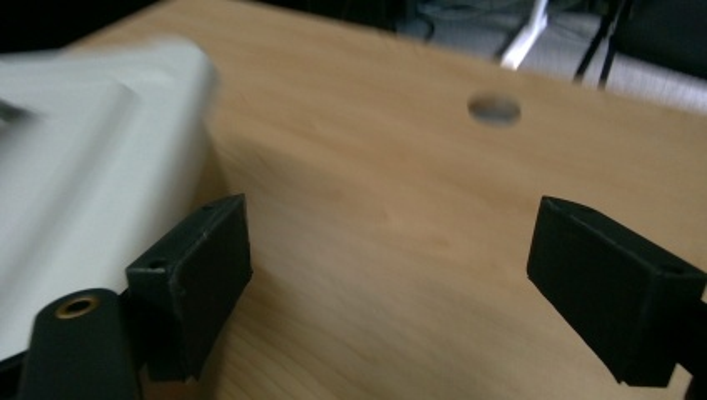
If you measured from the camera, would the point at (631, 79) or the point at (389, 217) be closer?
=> The point at (389, 217) is nearer.
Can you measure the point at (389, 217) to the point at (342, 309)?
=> The distance is about 8 cm.
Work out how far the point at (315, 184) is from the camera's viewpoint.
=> Roughly 30 cm from the viewpoint.
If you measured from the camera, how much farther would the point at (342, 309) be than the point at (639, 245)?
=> Roughly 16 cm farther from the camera.
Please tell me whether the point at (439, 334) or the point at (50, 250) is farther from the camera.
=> The point at (439, 334) is the more distant one.
